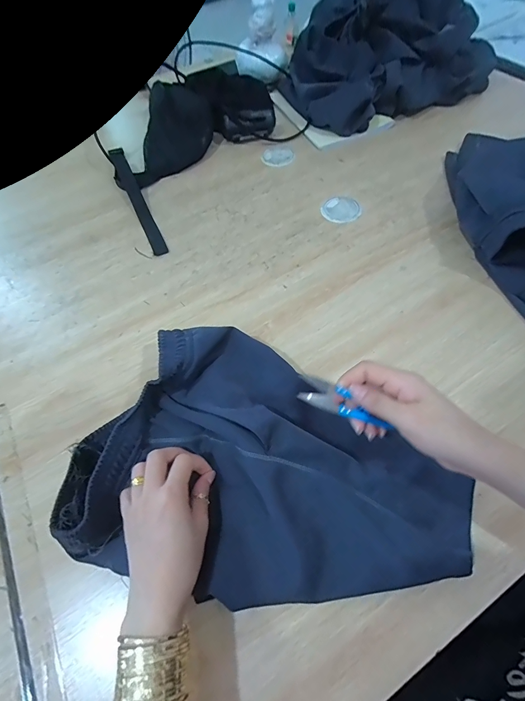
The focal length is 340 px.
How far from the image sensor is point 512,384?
0.40 metres

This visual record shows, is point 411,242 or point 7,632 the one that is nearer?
point 7,632

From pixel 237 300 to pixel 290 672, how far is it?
406mm

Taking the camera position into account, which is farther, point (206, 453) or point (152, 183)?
point (152, 183)

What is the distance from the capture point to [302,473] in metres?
0.33

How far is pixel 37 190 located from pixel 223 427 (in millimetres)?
635

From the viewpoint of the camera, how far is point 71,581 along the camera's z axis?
32.5 centimetres

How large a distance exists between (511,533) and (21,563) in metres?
0.48

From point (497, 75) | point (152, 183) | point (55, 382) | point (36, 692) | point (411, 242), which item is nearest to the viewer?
point (36, 692)

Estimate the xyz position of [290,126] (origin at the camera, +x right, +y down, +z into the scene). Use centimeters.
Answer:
(5.8, -47.4, 70.9)

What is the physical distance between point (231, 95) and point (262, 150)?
13.0 centimetres

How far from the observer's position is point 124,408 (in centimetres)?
40.9

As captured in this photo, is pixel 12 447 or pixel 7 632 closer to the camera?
pixel 7 632

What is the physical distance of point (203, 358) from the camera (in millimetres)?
383

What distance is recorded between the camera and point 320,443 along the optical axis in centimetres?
34.8

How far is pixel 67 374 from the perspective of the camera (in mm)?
444

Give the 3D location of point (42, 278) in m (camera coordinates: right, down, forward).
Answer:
(-0.350, -0.114, 0.534)

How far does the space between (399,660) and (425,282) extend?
1.419 ft

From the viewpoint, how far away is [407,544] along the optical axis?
0.993ft

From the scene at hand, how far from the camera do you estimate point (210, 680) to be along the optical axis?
0.29 m

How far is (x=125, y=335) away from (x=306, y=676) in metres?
0.42

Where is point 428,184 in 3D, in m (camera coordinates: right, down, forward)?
(0.290, -0.290, 0.588)

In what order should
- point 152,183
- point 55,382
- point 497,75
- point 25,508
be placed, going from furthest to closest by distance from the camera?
point 497,75, point 152,183, point 55,382, point 25,508
